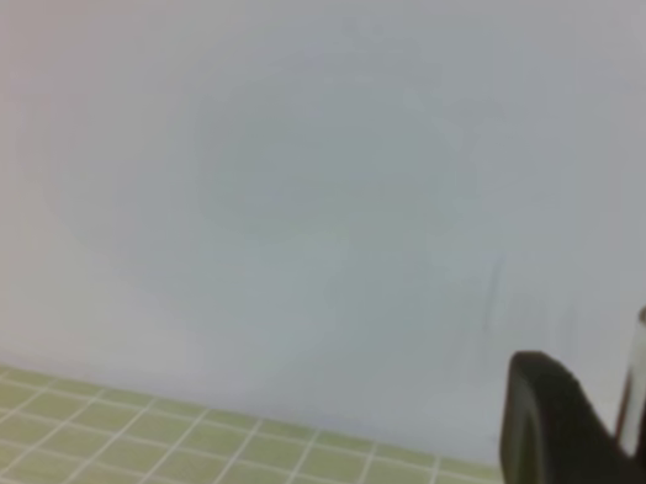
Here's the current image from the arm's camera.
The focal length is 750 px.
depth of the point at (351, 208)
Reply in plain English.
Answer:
The depth at the point at (351, 208) is 551 mm.
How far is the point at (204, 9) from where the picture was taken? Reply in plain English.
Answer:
The z-distance from the camera to the point at (204, 9) is 541 mm.
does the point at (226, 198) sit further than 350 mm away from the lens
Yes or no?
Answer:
yes
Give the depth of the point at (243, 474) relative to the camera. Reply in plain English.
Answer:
In camera coordinates, the point at (243, 474) has a depth of 538 mm.
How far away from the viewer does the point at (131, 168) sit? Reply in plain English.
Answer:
From where the picture was taken, the point at (131, 168) is about 593 mm away.
